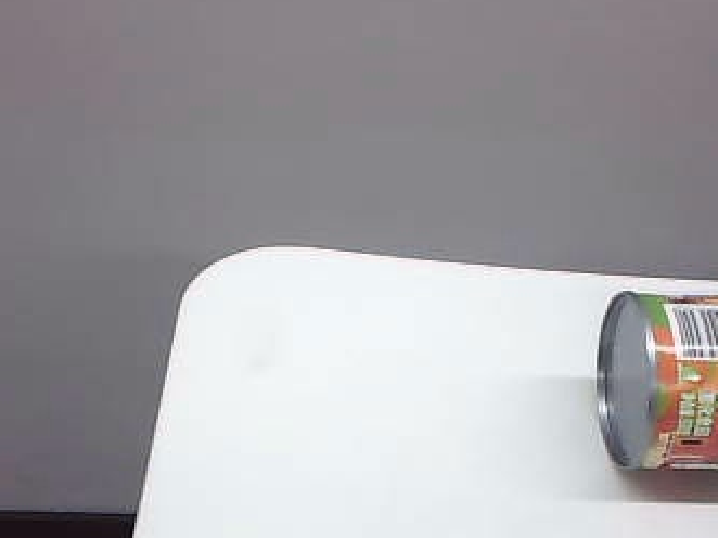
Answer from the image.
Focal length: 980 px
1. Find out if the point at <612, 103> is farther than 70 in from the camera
nope
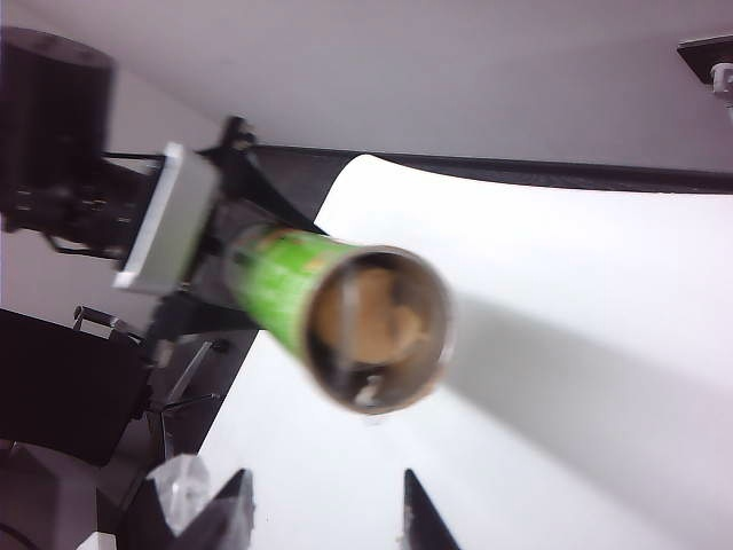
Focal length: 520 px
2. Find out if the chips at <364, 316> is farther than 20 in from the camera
nope
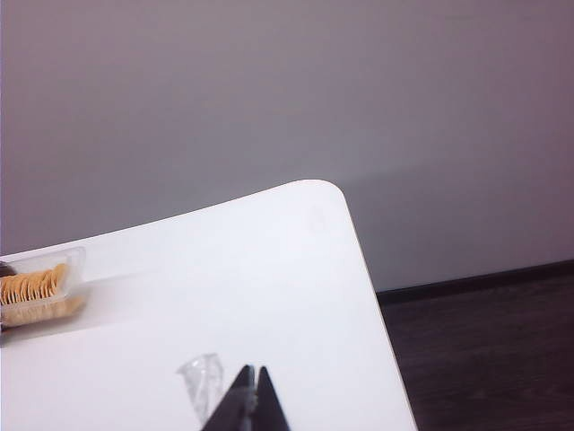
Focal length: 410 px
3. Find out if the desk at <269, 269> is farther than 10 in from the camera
yep
